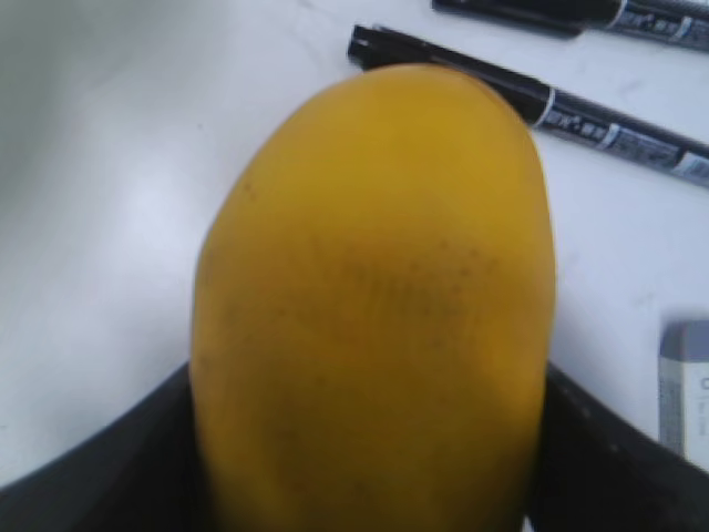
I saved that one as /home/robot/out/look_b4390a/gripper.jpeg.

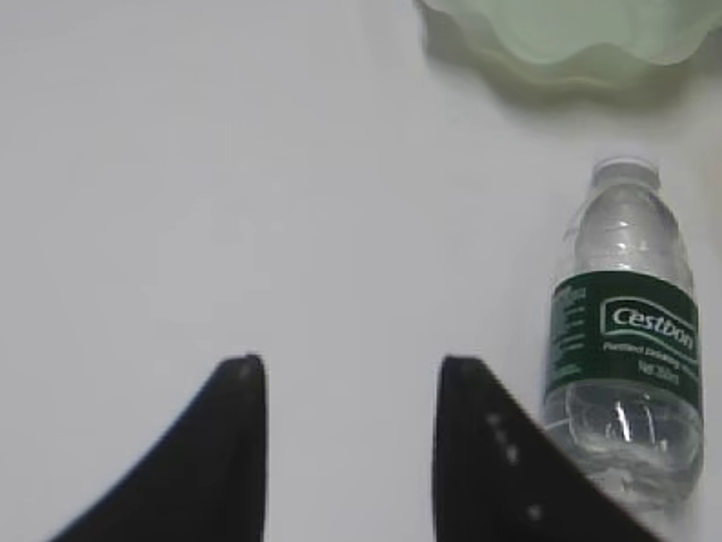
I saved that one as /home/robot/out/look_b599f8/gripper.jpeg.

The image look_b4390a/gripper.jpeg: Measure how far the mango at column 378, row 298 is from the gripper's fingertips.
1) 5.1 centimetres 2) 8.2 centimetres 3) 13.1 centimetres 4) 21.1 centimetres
1) 5.1 centimetres
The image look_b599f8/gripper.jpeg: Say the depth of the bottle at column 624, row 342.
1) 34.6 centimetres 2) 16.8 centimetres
1) 34.6 centimetres
